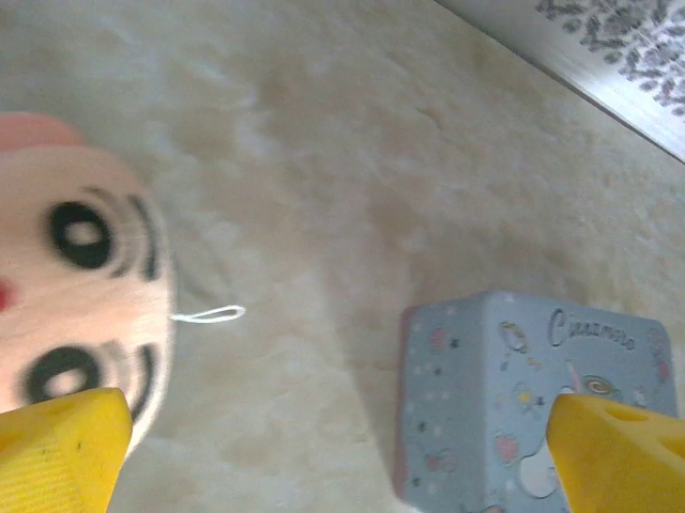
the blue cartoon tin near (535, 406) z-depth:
21.9cm
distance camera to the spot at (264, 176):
25.6cm
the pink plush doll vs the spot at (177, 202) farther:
the spot at (177, 202)
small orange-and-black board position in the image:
can't see any small orange-and-black board
